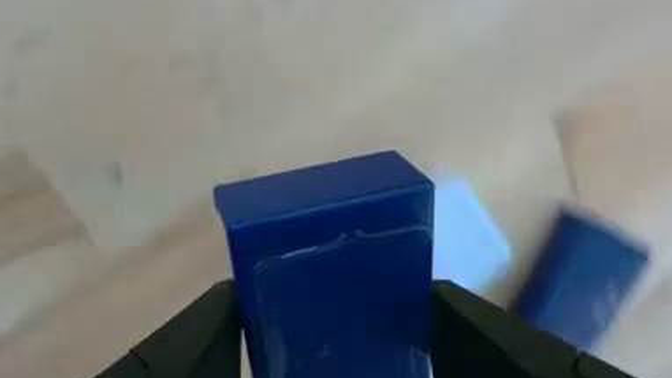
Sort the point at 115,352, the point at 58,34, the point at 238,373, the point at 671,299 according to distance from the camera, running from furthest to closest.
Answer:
the point at 671,299
the point at 115,352
the point at 58,34
the point at 238,373

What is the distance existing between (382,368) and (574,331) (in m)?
0.129

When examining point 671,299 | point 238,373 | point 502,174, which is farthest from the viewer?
point 671,299

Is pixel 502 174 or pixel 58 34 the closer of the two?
pixel 58 34

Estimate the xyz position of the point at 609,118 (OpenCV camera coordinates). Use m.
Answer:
(0.094, -0.024, 0.207)

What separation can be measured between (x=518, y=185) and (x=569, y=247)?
0.030 metres

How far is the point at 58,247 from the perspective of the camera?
0.150 meters

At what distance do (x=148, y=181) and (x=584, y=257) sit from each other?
14.7cm

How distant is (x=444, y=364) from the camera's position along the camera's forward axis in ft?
0.315

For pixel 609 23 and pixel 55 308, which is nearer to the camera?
pixel 55 308

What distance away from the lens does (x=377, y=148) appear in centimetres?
17.7

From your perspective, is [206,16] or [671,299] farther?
[671,299]

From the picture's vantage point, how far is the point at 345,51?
0.545ft

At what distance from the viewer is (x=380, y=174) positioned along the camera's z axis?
0.095 m

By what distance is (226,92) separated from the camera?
15.7 cm

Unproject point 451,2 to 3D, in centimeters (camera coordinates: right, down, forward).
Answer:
(3.4, -5.5, 17.4)

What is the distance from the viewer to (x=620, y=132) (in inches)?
8.26

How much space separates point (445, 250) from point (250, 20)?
9.5cm

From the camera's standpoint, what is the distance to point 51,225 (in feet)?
0.486

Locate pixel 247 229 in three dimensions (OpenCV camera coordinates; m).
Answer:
(-0.013, 0.006, 0.084)

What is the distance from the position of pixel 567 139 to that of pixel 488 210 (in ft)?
0.121

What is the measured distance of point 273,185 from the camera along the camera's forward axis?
0.095 meters
